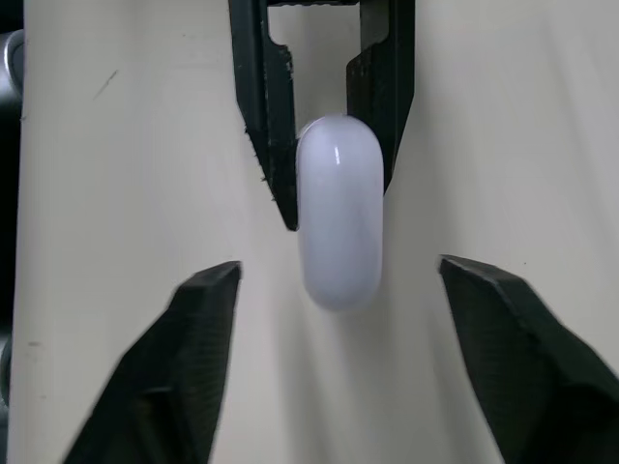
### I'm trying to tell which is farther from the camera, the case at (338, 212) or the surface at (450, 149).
surface at (450, 149)

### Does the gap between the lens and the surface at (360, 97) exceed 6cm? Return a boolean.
True

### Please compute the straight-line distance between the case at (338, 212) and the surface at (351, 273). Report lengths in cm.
1.5

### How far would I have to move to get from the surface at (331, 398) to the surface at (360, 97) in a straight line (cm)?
13.0

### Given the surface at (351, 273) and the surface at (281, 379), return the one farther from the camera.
surface at (281, 379)

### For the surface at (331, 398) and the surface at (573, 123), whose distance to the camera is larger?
surface at (573, 123)

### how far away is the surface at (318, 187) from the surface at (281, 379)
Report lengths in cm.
11.6

